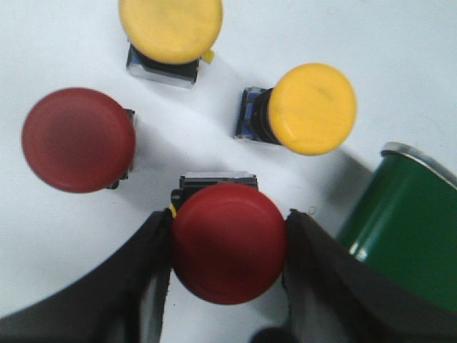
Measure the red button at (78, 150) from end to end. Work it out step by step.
Actual span ≈ 3.8 cm
Endpoints: (78, 88), (78, 192)
Span in pixels = 192 − 88 = 104 px
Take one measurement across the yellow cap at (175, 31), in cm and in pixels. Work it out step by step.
Actual span ≈ 3.5 cm
Endpoints: (126, 31), (218, 31)
Span in pixels = 218 − 126 = 92 px
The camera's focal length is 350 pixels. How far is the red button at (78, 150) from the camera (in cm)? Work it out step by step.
Distance = focal length × actual span ÷ span in pixels = 350 × 3.8 ÷ 104 = 12.8 cm
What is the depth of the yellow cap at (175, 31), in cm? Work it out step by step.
Distance = focal length × actual span ÷ span in pixels = 350 × 3.5 ÷ 92 = 13.3 cm
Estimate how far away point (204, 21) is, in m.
0.13
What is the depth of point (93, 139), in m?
0.13
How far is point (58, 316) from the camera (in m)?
0.06
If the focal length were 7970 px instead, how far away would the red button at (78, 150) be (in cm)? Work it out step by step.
Distance = focal length × actual span ÷ span in pixels = 7970 × 3.8 ÷ 104 = 291.2 cm
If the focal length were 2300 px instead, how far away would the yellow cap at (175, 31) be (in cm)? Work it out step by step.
Distance = focal length × actual span ÷ span in pixels = 2300 × 3.5 ÷ 92 = 87.5 cm
